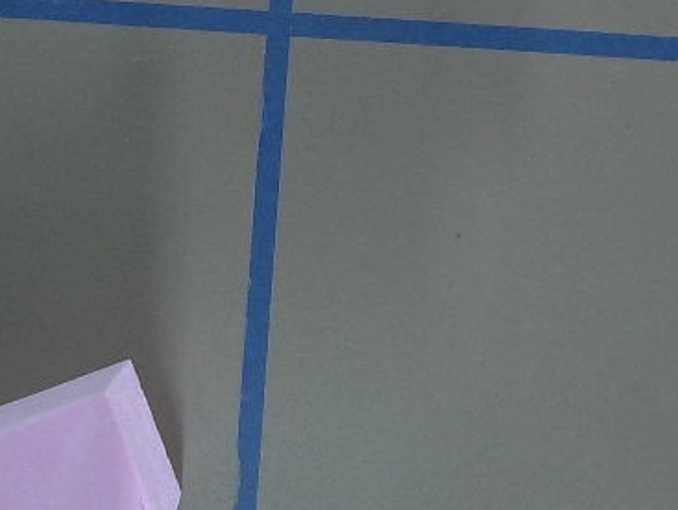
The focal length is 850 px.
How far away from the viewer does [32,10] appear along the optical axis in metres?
0.343

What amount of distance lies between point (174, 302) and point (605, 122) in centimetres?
19.6

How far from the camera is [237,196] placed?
14.05 inches

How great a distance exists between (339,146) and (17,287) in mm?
149

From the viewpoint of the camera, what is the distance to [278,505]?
0.367m

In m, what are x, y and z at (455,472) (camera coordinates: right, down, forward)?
(0.048, 0.091, 0.373)

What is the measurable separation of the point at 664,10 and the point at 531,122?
72 millimetres

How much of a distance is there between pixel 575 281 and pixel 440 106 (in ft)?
0.304

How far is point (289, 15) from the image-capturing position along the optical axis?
0.354m

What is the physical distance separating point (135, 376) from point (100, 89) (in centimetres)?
12.1

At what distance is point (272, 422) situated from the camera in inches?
14.37

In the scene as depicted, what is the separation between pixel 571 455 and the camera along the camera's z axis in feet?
1.237

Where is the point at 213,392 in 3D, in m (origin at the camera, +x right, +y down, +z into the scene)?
(-0.053, 0.058, 0.362)

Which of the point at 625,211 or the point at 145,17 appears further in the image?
the point at 625,211

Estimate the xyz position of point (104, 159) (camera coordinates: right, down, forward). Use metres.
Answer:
(-0.099, -0.040, 0.351)

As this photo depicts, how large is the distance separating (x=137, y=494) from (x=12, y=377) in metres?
0.092

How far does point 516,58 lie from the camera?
36.4 centimetres

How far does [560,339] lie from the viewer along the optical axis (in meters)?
0.373

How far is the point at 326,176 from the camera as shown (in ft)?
1.181
